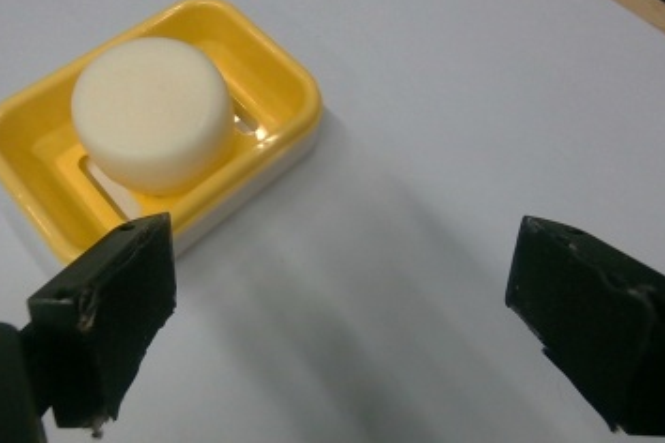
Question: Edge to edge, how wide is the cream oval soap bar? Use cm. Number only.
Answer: 6.2

